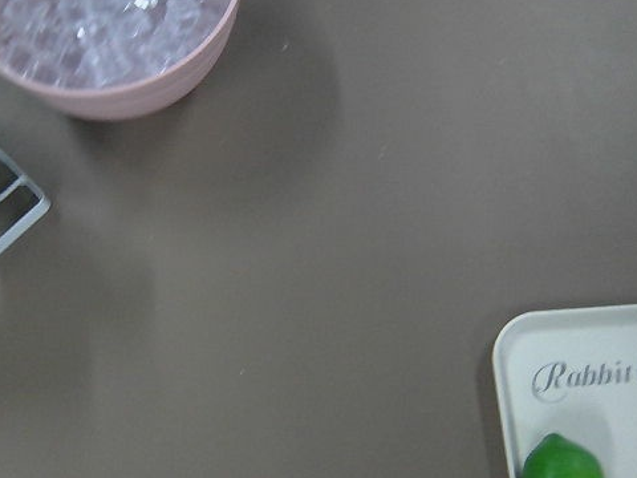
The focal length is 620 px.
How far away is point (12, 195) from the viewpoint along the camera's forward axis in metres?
0.46

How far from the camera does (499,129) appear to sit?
50.7 cm

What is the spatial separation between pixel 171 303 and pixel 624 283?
0.34 metres

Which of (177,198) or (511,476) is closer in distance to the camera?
(511,476)

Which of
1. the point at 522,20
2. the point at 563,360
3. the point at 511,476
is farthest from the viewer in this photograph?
the point at 522,20

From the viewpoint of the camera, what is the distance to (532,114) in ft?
1.68

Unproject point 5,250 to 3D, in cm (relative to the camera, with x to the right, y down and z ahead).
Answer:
(-23.3, 0.8, 45.2)

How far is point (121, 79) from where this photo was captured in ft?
1.40

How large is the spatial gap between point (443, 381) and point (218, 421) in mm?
161

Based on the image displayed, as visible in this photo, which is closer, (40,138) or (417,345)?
(417,345)

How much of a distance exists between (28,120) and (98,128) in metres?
0.06

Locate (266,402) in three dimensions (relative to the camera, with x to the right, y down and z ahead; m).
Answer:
(-0.037, 0.115, 0.427)

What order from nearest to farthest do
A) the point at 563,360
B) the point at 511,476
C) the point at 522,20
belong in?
1. the point at 511,476
2. the point at 563,360
3. the point at 522,20

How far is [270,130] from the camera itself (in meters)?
0.49

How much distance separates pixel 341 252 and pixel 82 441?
0.23m

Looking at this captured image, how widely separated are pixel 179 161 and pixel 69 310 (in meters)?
0.14

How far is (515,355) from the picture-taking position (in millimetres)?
447

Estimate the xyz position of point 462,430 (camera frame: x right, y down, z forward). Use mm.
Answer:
(100, 133, 429)

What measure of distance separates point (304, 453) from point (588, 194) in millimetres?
295

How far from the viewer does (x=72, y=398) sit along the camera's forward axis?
0.42 meters

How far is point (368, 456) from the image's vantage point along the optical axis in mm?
420

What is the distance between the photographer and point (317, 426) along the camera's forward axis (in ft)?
1.39

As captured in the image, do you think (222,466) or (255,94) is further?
(255,94)
